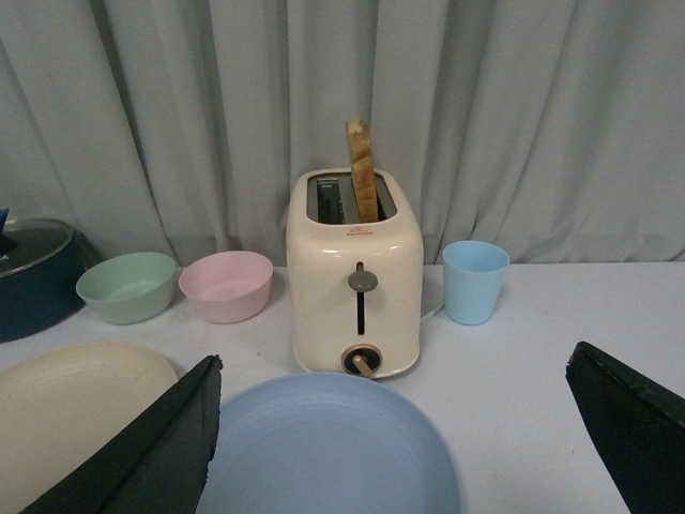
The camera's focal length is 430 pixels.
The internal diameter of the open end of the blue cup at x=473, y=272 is 7.1 centimeters.
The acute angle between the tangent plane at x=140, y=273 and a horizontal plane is 60 degrees.
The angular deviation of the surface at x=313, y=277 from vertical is 7 degrees.
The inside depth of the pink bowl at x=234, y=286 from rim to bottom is 3.9 centimeters.
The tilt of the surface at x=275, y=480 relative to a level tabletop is 1 degree.
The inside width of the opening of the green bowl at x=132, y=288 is 11.1 centimeters.
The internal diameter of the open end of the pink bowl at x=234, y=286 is 10.9 centimeters.
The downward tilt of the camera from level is 30 degrees.
